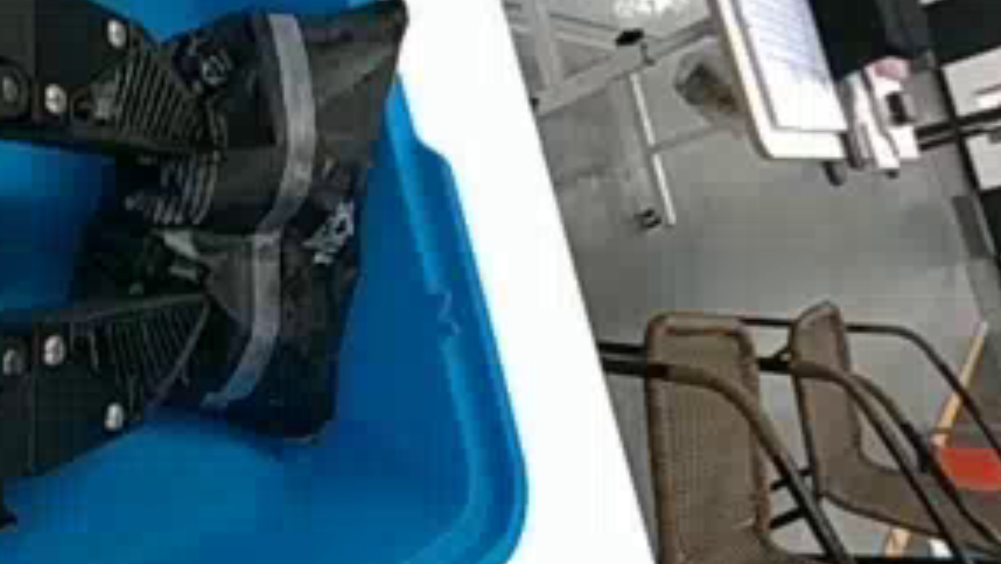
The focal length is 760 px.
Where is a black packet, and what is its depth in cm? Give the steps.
Pixel: (229, 222)
Endpoints: (121, 177), (359, 221)
Apparent size = √((359 − 121)² + (221 − 177)²) = 242 px
Real size ≈ 6.2 cm
Depth = focal length × real size / apparent size = 760 × 6.2 / 242 = 19.5 cm
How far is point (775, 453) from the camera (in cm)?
95.1
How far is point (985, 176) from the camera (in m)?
8.585
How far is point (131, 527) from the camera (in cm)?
20.9
